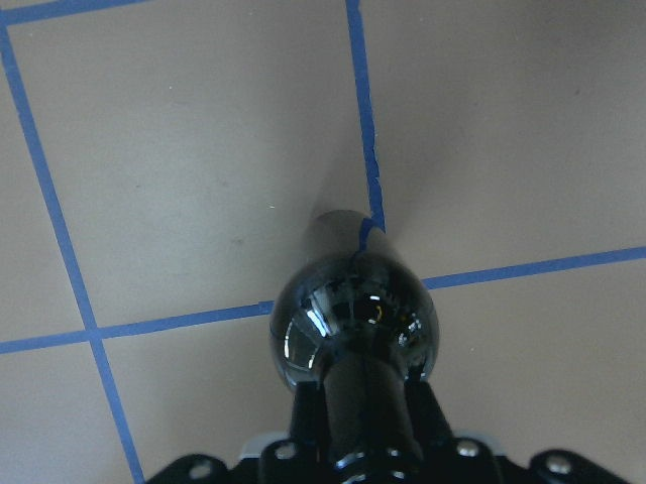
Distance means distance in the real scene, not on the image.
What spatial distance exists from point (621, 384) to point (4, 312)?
52.0 centimetres

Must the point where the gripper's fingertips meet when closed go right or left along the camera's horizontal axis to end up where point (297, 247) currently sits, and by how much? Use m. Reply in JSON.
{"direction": "left", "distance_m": 0.035}

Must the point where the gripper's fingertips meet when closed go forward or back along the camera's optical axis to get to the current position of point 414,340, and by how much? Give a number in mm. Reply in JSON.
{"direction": "forward", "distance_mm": 24}

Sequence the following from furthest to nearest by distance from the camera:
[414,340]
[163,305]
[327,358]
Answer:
[163,305] > [414,340] > [327,358]

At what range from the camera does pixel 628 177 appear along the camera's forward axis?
0.353 meters

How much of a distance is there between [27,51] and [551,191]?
15.39 inches

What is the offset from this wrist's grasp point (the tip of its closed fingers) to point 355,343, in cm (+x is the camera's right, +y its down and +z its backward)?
(-0.2, -2.3, -0.1)

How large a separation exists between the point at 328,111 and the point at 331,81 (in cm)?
2.1

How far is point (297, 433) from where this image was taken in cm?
12.5

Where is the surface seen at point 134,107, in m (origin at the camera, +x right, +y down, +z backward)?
(-0.138, -0.096, -0.333)

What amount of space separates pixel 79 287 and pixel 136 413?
12.1cm

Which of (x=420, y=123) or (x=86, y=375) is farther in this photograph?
(x=86, y=375)

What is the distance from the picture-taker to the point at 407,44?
325 mm

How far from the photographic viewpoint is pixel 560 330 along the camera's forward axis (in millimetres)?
388

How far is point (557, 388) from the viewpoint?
15.88 inches

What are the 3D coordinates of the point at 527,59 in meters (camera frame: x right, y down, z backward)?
(0.141, -0.128, -0.329)

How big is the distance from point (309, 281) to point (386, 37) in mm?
212

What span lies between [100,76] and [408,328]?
28.2cm

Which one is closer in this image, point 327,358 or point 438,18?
point 327,358

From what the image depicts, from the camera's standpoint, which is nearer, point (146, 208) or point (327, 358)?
point (327, 358)

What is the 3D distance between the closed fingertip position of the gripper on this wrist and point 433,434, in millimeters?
40

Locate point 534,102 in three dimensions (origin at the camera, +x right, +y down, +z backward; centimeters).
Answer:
(15.0, -10.0, -33.7)

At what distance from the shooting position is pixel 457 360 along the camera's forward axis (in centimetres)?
39.4

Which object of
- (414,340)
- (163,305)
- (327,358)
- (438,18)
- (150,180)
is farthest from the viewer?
(163,305)

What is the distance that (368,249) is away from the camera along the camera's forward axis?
0.696 ft

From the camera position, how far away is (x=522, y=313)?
1.256 feet

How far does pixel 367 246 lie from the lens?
0.223 m
